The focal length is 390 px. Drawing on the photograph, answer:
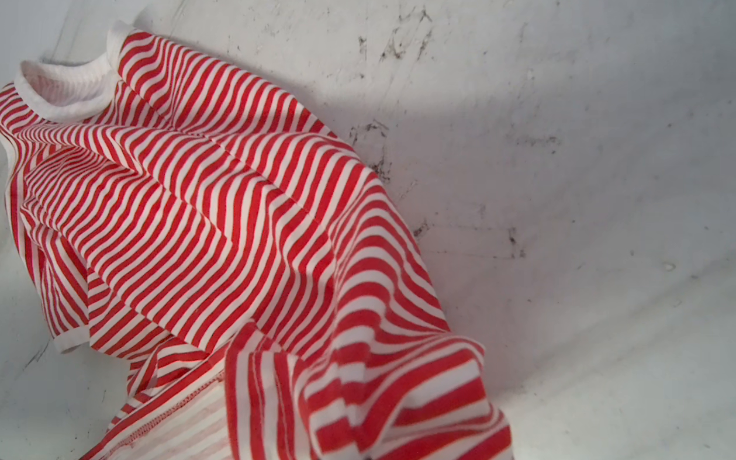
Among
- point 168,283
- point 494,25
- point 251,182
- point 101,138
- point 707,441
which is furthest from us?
point 101,138

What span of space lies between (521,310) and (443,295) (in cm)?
3.5

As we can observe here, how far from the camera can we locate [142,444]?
23.4 centimetres

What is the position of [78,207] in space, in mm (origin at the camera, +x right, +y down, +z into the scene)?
(-214, -15, 277)

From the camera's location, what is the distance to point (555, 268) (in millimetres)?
175

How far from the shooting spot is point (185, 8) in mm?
279

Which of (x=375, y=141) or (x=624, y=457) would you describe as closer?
(x=624, y=457)

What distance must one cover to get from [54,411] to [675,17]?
1.635 feet

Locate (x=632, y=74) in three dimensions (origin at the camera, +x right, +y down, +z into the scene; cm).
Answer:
(10.4, -5.7, 16.8)

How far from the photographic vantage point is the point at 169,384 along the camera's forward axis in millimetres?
239

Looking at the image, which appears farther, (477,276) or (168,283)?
(168,283)

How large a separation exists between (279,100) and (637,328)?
200mm

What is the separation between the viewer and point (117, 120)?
0.919 ft

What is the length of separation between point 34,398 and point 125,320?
0.689 ft

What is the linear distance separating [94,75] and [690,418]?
15.82 inches

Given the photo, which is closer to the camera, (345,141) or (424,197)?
(424,197)

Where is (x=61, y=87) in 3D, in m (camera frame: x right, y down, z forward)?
(-0.247, -0.106, 0.305)

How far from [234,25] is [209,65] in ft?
0.101

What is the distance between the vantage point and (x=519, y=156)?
0.602ft

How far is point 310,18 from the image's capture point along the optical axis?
0.768 ft

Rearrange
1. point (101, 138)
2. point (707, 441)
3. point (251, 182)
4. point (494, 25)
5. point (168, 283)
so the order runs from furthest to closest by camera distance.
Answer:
point (101, 138), point (168, 283), point (251, 182), point (494, 25), point (707, 441)

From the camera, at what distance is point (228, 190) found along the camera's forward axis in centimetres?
21.9

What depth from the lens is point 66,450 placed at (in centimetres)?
32.4
